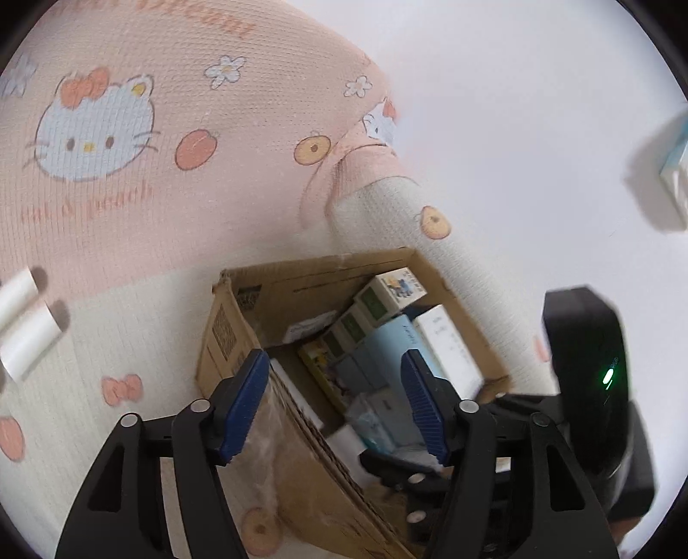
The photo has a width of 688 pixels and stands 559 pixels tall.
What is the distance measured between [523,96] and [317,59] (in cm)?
39.2

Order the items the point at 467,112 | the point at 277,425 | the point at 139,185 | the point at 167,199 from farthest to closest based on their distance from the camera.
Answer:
the point at 467,112
the point at 167,199
the point at 139,185
the point at 277,425

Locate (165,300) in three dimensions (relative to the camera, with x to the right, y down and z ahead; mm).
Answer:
(-235, 19, 303)

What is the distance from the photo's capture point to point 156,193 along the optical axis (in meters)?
0.298

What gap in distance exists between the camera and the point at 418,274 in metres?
0.369

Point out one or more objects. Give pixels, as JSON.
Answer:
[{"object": "plain white wall", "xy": [538, 108]}]

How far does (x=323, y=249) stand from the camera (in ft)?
1.629

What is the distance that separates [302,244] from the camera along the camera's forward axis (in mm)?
501

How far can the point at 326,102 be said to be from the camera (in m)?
0.387

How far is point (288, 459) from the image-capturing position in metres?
0.136

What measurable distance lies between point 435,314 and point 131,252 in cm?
44.0

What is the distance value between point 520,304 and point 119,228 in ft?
2.027

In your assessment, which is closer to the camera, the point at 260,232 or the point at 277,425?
the point at 277,425

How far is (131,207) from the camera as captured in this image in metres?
0.278

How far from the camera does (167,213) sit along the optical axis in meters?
0.327

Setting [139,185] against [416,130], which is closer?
[139,185]

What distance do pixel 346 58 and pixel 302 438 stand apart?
529 millimetres

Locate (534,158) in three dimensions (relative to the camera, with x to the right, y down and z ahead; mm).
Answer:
(359, -233, 344)
